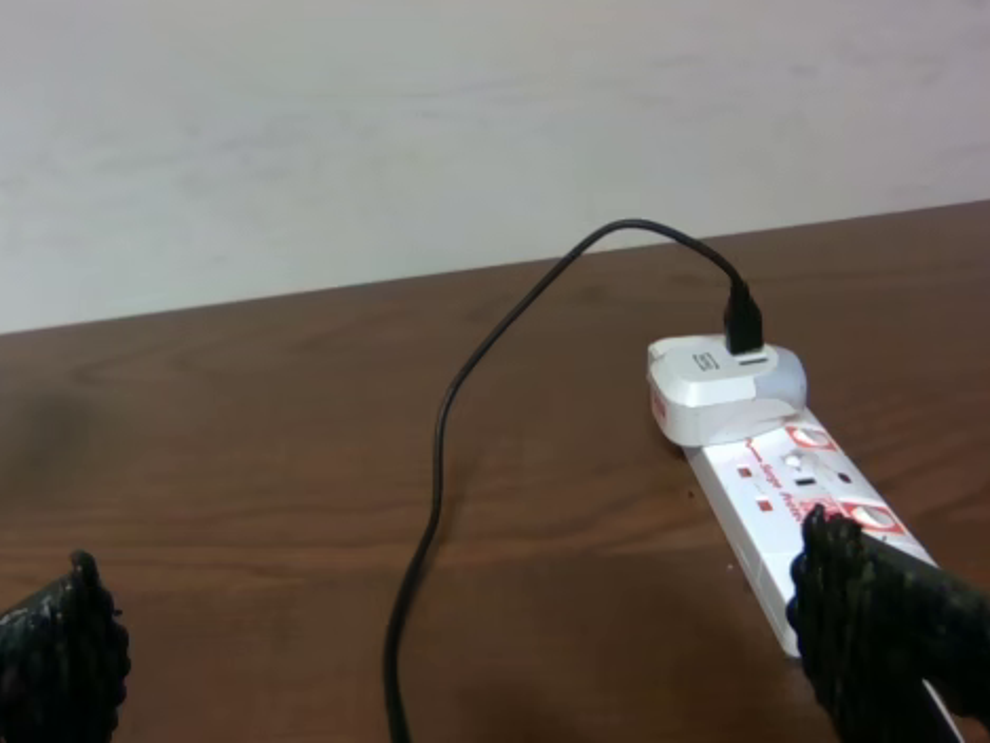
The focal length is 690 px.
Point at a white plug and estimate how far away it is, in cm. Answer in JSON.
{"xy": [722, 395], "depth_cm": 32.1}
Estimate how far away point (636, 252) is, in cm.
60.1
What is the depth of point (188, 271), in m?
0.629
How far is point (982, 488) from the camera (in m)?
0.315
